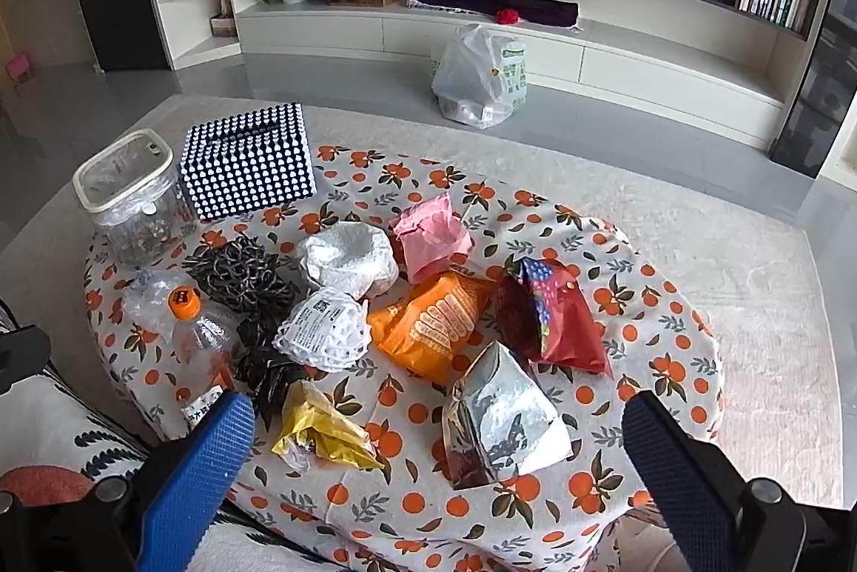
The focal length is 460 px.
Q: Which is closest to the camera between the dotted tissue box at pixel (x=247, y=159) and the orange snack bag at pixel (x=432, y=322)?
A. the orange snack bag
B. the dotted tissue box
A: A.
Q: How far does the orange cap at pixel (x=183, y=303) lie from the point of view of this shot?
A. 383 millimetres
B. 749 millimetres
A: A.
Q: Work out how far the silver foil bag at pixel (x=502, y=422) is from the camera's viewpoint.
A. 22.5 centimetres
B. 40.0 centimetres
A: B.
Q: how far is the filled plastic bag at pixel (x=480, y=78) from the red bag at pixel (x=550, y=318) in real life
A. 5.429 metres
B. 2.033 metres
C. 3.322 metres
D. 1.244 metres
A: D.
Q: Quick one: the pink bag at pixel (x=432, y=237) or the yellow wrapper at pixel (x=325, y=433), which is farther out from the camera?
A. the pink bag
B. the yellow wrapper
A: A.
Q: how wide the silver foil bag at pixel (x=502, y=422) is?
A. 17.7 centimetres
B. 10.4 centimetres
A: B.
